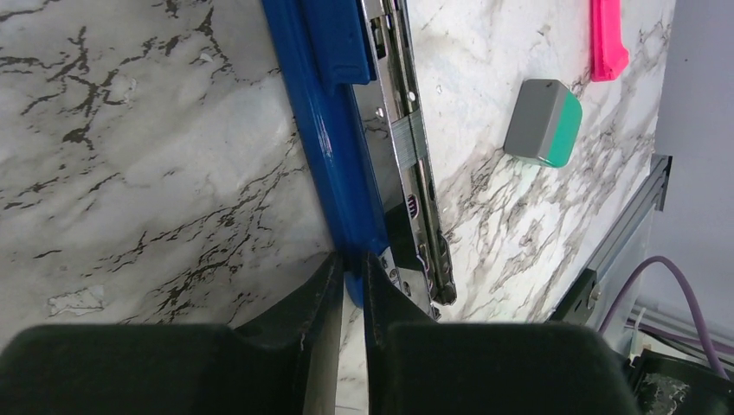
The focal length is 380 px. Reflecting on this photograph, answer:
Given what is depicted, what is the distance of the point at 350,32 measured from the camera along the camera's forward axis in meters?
0.101

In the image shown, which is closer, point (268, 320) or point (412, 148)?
point (268, 320)

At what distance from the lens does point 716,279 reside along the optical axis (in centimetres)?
52.4

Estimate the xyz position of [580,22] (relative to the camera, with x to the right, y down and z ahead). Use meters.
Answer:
(0.134, -0.121, 0.238)

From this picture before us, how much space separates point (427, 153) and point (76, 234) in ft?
0.331

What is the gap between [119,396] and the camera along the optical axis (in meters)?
0.030

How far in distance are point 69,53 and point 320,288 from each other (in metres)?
0.080

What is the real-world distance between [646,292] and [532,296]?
0.437 metres

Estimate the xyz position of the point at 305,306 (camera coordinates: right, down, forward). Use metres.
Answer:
(-0.015, 0.023, 0.089)

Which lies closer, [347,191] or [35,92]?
[35,92]

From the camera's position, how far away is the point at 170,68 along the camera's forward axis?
96 mm

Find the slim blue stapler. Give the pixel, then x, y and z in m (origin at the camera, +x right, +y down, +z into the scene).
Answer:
(329, 130), at (-0.013, -0.027, 0.122)

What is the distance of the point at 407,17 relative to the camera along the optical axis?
0.109 m

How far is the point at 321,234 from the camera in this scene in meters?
0.144

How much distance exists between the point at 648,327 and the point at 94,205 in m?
0.749

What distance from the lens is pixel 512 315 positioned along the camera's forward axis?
29.4cm

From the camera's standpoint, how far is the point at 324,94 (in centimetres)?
11.7

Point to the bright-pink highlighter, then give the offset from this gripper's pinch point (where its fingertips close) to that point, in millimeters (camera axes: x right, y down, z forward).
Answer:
(608,39), offset (167, -135, 101)

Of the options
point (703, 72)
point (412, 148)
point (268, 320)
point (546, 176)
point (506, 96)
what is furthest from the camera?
point (703, 72)
